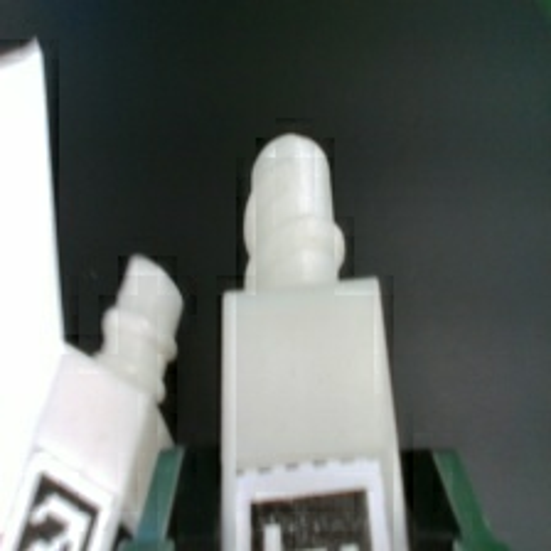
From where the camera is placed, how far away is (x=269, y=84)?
18.6 centimetres

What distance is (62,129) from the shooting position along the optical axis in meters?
0.177

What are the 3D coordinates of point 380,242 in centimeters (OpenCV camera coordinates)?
(4.2, -0.7, 16.2)

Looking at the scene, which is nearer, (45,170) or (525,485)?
(525,485)

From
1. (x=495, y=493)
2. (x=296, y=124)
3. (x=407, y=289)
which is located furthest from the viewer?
(x=296, y=124)

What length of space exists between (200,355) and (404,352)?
78mm

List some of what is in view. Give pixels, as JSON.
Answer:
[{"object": "leg", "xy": [306, 370]}]

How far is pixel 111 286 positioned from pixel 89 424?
4.9 centimetres

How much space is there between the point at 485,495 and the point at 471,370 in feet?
0.085

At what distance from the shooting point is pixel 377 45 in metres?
0.194

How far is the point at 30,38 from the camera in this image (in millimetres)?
193

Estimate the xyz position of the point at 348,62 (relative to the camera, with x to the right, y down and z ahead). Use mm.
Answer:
(34, -57, 190)

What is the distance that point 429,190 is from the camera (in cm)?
16.9

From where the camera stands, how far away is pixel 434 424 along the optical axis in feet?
0.464

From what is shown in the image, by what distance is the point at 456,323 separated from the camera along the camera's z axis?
0.500 ft

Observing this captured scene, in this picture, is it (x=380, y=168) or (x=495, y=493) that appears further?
(x=380, y=168)

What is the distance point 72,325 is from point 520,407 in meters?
0.169

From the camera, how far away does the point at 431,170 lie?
17.2cm
